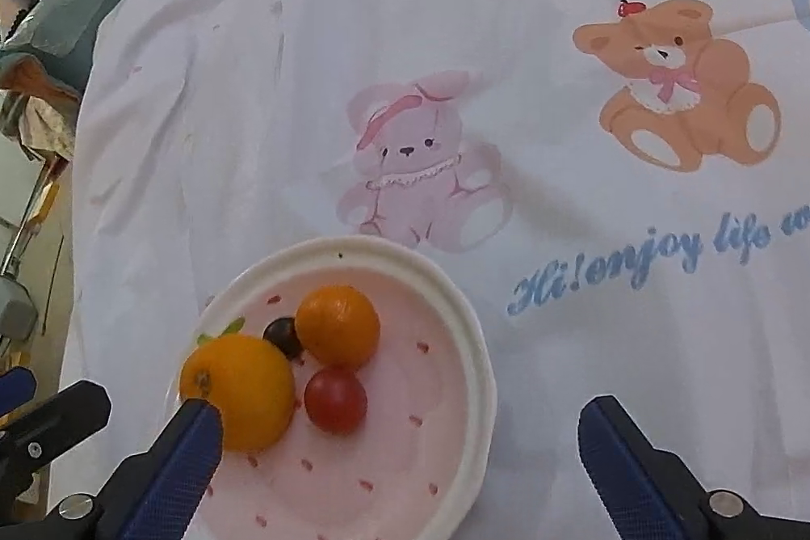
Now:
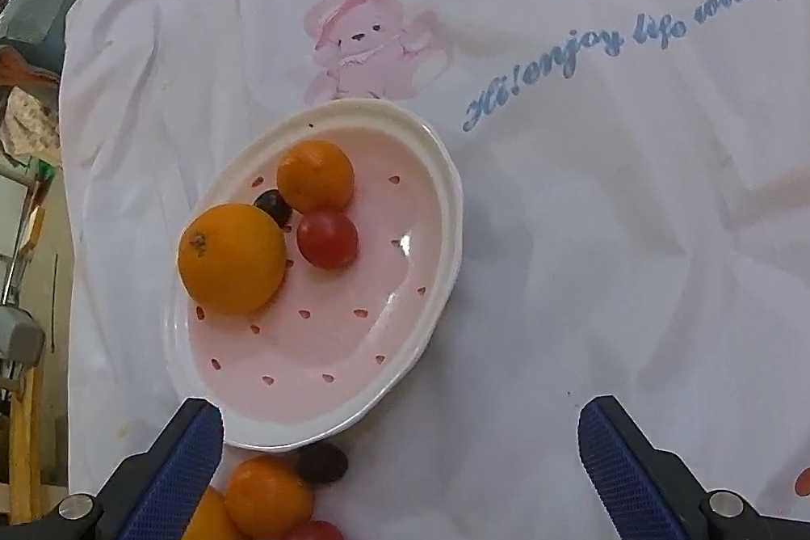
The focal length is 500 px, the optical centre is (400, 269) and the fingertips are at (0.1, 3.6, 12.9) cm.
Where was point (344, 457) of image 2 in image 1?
out of view
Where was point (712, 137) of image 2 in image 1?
[768, 387]
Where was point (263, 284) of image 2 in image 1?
[267, 433]
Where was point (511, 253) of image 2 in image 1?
[532, 470]
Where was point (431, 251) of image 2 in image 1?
[452, 448]
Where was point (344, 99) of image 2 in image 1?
[381, 236]
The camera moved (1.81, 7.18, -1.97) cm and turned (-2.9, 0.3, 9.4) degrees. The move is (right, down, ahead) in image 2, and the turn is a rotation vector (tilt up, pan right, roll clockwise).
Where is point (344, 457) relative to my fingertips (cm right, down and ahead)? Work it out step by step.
In image 1: out of view, so can't triangulate
Depth: about 21.9 cm
Right of the camera: about -2.6 cm
Down from the camera: about 8.7 cm
From the fingertips = (right, down, depth) - fingertips = (-2.6, 8.7, 21.9) - (0.1, 3.6, 12.9) = (-2.7, 5.1, 9.0) cm
Would the fingertips close on that exact spot? no
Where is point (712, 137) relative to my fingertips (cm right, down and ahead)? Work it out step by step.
In image 1: (768, 387)
Lens distortion: too large to triangulate
Depth: about 18.0 cm
Right of the camera: about 13.5 cm
Down from the camera: about -5.7 cm
From the fingertips = (right, down, depth) - fingertips = (13.5, -5.7, 18.0) - (0.1, 3.6, 12.9) = (13.4, -9.3, 5.1) cm
Would the fingertips close on that exact spot? no
